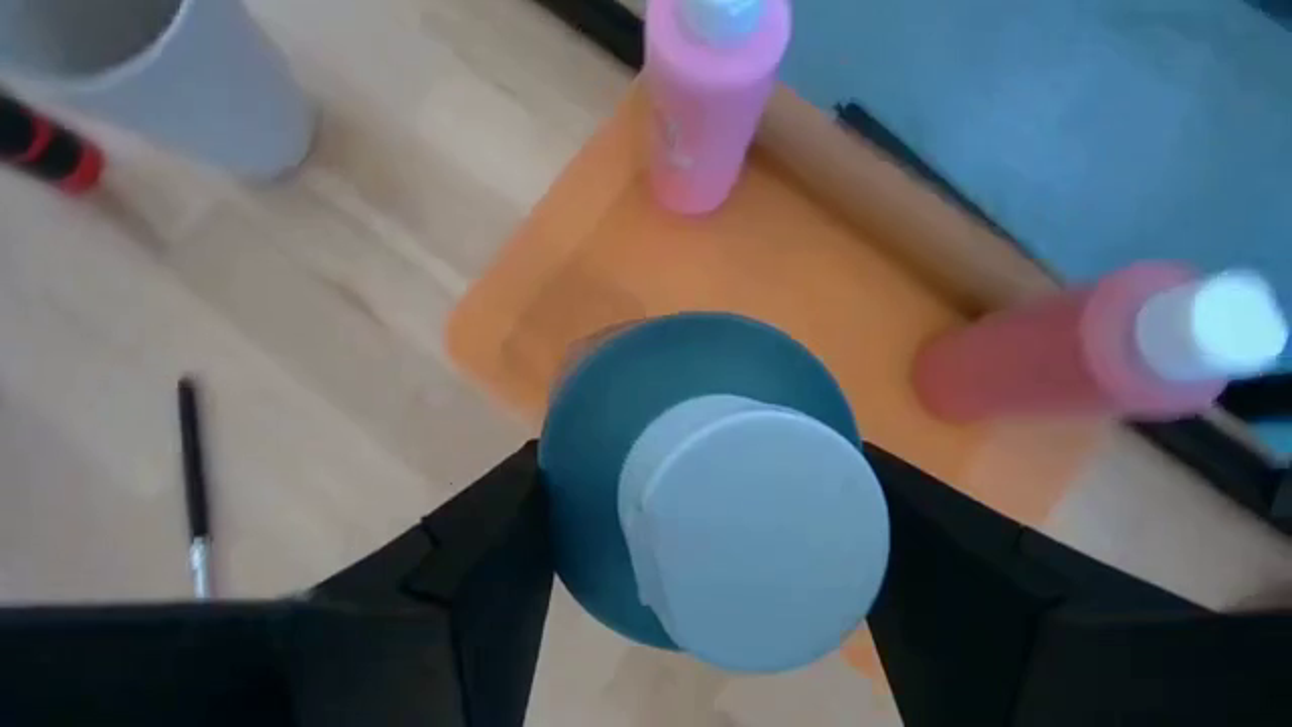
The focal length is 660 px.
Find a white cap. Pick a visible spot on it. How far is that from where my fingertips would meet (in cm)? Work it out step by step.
Where the fingertips would meet: at (706, 470), depth ~ 10.9 cm
White cap: at (1208, 324), depth ~ 18.0 cm
Ahead = object depth - fingertip depth = 18.0 - 10.9 = 7.1 cm
Right of the fingertips ~ 14.6 cm
Down from the fingertips ~ -2.8 cm
Straight-line distance = sqrt(ahead**2 + right**2 + down**2) = sqrt(7.1**2 + 14.6**2 + (-2.8)**2) = 16.5 cm
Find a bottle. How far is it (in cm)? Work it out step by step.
Position in the image: (1133, 346)
Edges: (1101, 279), (1101, 412)
Size in pixels = 412 - 279 = 133 px
True size ~ 4.4 cm
Distance = focal length * true size / size in pixels = 660 * 4.4 / 133 = 21.8 cm
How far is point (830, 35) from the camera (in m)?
1.269
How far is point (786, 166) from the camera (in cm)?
34.2
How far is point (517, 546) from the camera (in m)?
0.078
